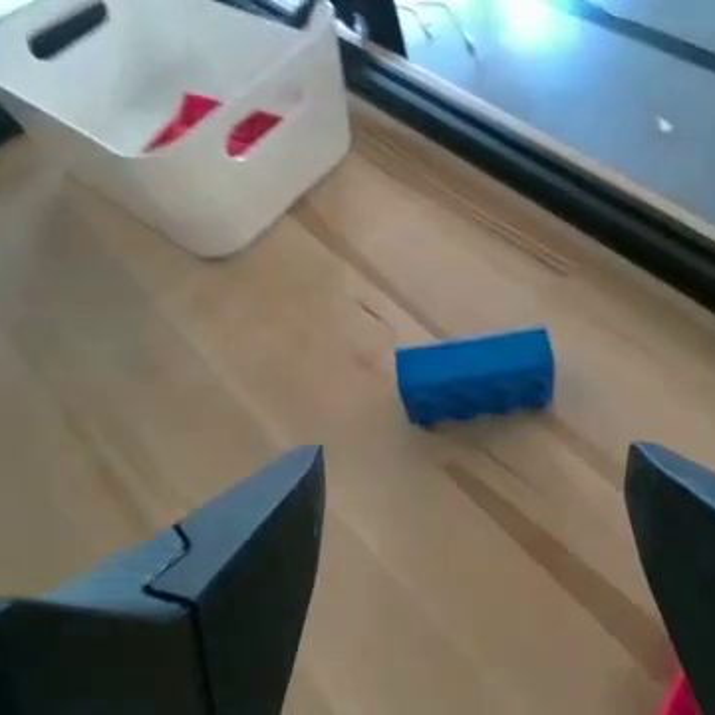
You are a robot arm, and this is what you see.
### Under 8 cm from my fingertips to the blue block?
no

